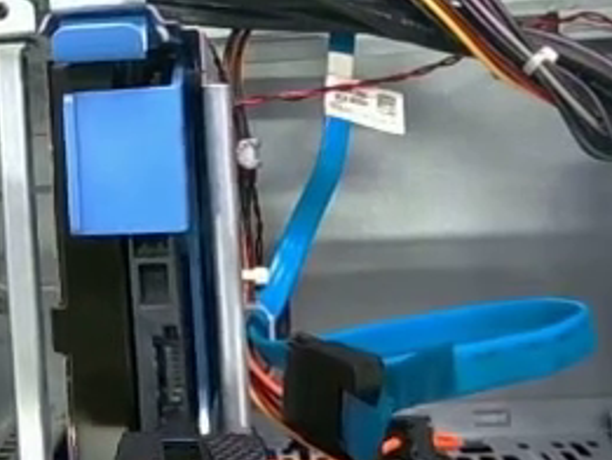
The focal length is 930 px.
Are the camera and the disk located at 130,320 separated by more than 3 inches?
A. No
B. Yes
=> B
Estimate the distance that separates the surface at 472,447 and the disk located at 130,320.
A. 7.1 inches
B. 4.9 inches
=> A
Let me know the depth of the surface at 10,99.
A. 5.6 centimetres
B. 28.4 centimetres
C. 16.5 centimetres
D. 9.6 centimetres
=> C
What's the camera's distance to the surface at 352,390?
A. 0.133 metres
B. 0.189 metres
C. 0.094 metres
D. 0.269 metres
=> B
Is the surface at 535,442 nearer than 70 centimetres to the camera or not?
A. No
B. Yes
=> B
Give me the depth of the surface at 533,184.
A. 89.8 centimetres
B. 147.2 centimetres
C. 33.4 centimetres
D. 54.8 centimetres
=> C
